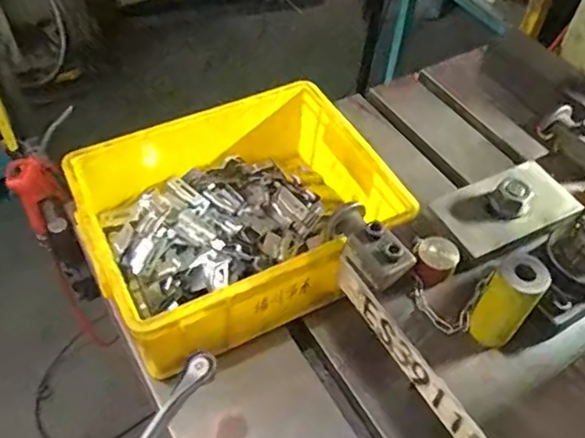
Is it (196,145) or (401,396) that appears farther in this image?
(196,145)

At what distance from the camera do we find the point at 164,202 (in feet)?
2.34

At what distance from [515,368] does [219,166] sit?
0.44 m

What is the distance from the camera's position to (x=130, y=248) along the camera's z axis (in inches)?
26.16

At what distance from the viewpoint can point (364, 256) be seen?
557 mm

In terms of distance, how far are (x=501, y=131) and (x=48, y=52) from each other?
212.0 centimetres

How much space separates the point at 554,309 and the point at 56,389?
1564mm

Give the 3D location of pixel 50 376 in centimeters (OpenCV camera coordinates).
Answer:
(-72.7, 47.4, 169.6)

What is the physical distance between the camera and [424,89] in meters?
0.96

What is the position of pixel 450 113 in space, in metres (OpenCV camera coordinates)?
(0.263, -0.175, 0.954)

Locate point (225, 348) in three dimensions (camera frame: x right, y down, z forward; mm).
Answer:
(-76, 148, 649)

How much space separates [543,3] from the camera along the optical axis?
46.02 inches

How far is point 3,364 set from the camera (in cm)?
172.3

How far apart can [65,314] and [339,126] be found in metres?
1.29

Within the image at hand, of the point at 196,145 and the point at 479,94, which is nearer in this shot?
the point at 196,145

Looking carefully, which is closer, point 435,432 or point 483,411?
point 483,411

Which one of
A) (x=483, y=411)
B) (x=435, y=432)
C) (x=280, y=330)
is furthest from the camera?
(x=280, y=330)

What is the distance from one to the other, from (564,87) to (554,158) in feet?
0.91

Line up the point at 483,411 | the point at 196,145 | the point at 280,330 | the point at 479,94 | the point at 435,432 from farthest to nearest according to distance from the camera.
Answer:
the point at 479,94 → the point at 196,145 → the point at 280,330 → the point at 435,432 → the point at 483,411

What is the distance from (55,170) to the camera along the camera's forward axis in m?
0.75

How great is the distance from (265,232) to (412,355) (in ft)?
0.86

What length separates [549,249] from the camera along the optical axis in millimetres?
551

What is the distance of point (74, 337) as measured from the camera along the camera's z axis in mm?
1692
